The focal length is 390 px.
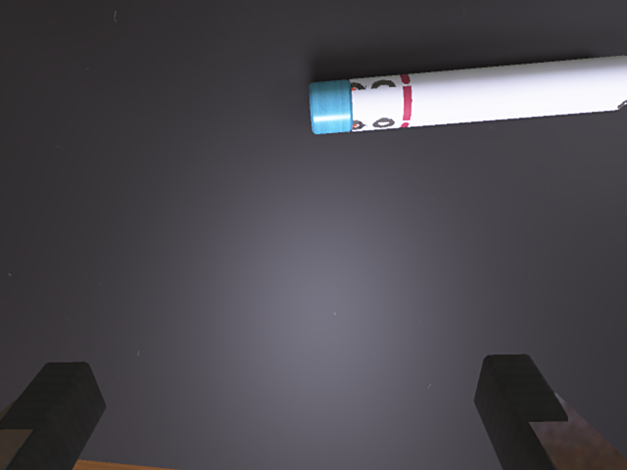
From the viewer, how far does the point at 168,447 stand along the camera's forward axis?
23.9 cm

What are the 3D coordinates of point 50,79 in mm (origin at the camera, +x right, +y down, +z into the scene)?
(-101, -60, 150)

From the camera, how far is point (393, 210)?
17.1 cm

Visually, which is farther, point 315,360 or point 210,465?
point 210,465

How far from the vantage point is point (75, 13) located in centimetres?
14.1

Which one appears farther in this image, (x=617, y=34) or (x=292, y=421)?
(x=292, y=421)

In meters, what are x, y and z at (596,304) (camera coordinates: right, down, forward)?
(0.139, 0.034, 0.191)

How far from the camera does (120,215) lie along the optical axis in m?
0.17

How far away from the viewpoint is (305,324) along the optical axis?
19.8 centimetres

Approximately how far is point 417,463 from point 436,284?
0.13 meters

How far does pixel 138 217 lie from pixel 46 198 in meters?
0.04

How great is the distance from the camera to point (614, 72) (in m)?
0.13

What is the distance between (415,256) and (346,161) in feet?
0.18

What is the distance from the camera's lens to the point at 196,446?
9.40 inches

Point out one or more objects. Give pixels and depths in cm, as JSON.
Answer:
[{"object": "marker", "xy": [469, 95], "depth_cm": 13.4}]

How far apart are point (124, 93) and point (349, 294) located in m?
0.13

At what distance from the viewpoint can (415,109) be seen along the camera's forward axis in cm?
13.6

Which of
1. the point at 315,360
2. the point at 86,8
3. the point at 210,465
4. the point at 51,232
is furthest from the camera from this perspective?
the point at 210,465
